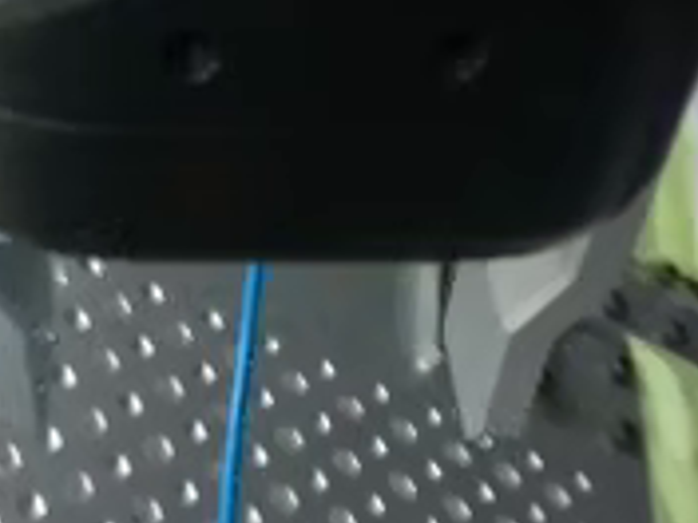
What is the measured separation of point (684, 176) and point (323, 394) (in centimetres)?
25.6

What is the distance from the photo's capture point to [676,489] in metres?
0.429

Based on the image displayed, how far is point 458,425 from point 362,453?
0.043 metres

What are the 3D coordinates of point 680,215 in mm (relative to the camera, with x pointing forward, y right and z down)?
(534, 136, -18)

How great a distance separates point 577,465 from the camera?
0.410m

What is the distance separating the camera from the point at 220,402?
0.335 meters

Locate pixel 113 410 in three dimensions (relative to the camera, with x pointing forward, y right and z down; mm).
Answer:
(311, -62, 39)

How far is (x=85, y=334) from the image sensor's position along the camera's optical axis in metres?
0.319

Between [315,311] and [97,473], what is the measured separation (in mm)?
103

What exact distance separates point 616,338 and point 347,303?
123 millimetres

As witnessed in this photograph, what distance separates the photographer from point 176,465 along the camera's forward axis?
31.4cm

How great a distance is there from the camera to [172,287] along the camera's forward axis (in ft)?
1.140

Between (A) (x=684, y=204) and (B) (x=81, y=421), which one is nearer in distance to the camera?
(B) (x=81, y=421)

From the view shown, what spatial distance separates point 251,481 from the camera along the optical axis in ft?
1.069

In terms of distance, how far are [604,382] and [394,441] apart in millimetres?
108

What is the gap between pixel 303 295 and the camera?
378 millimetres

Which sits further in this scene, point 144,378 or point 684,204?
point 684,204

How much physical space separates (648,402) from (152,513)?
213mm

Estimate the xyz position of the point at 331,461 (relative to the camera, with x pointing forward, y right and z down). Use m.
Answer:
(0.347, -0.005, 0.058)

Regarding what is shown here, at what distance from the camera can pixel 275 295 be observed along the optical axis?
1.218 ft
